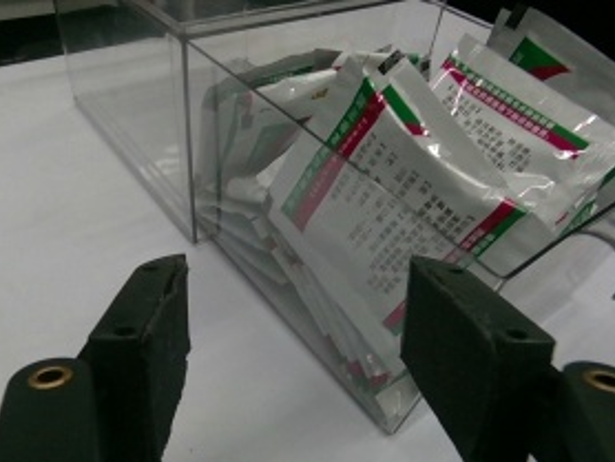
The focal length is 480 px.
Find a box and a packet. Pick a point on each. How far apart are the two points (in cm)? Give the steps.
Box: pixel (180, 65), depth ≈ 18.9 cm
Packet: pixel (545, 138), depth ≈ 16.4 cm
Gap across the image ≈ 13.4 cm
Depth gap = 18.9 − 16.4 = 2.5 cm
Distance = √(gap across the image² + depth gap²) = √(13.4² + 2.5²) = 13.6 cm
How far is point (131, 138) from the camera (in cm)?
27.3
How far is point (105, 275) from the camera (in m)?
0.24
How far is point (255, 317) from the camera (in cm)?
22.8
